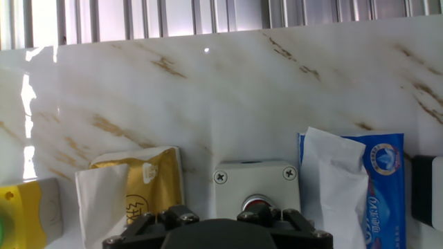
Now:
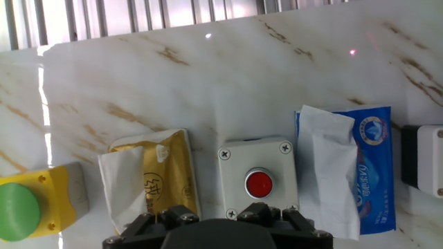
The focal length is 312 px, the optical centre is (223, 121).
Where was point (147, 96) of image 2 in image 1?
[138, 109]
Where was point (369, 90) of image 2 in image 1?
[379, 115]
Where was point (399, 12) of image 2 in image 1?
[412, 35]
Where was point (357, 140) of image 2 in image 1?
[368, 168]
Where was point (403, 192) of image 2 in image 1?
[413, 229]
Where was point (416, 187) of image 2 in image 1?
[429, 224]
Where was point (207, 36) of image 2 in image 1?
[207, 48]
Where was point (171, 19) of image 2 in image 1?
[169, 28]
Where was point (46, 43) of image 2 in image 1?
[31, 45]
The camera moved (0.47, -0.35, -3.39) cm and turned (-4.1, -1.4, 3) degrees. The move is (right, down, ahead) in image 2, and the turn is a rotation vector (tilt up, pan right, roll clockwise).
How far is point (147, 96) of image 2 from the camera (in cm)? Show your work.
Match in image 1: (138, 109)
Lens distortion: small
Corrected for the turn = (138, 109) rotated by (4.1, 1.4, -3) degrees = (145, 91)
Parallax in y = 91 - 96 = -5 px, too small to triangulate
Depth ≈ 39.5 cm
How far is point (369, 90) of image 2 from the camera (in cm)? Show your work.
Match in image 1: (379, 115)
Lens distortion: small
Corrected for the turn = (379, 115) rotated by (4.1, 1.4, -3) degrees = (388, 84)
Parallax in x = 388 - 369 = 19 px
Pixels from centre = 388 - 223 = 165 px
Depth = (focal length · move right - pixels from centre · move ahead) / parallax = (312 · 0.47 - 165 · (-3.39)) / 19 = (146.64 - (-559.35)) / 19 = 705.99 / 19 = 37.2 cm
